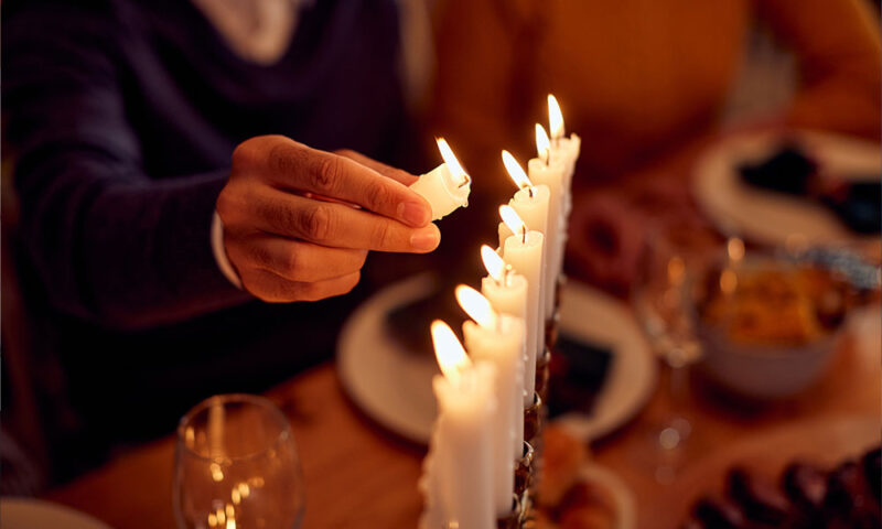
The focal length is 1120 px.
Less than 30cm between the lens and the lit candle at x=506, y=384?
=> no
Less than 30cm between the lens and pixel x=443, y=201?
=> no
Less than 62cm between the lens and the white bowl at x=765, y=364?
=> no
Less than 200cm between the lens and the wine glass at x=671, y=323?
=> yes
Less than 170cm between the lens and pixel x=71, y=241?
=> yes
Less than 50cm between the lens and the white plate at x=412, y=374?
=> no
